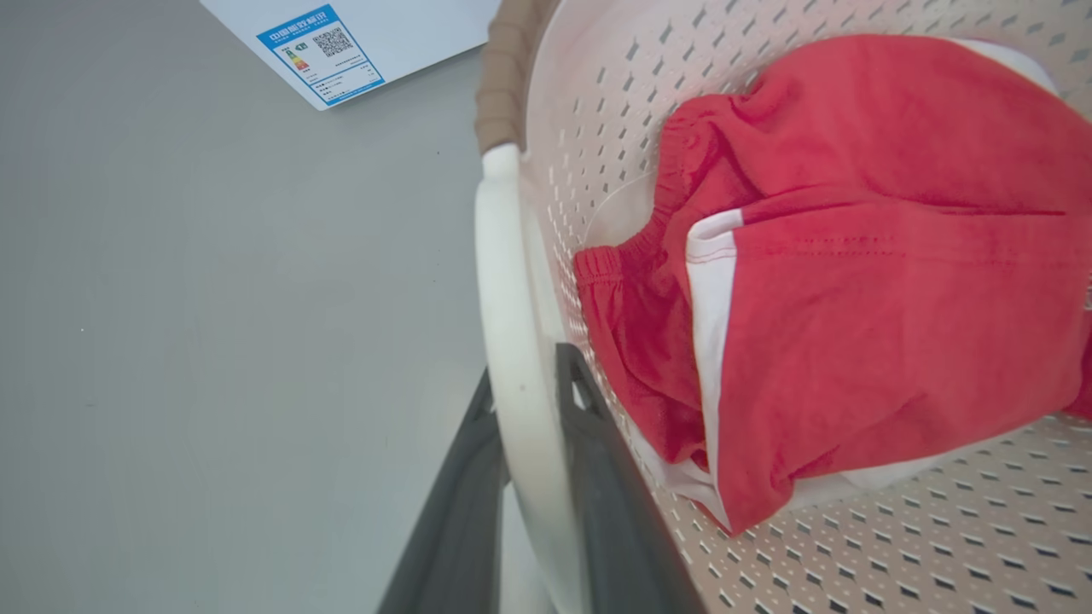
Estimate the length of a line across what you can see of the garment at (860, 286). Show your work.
True span: about 16.7 cm
Edges: (776, 62), (923, 455)
Span in the image = sqrt((923 - 776)^2 + (455 - 62)^2) = 420 px
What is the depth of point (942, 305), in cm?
14.0
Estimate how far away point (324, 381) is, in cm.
44.9
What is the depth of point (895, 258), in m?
0.139
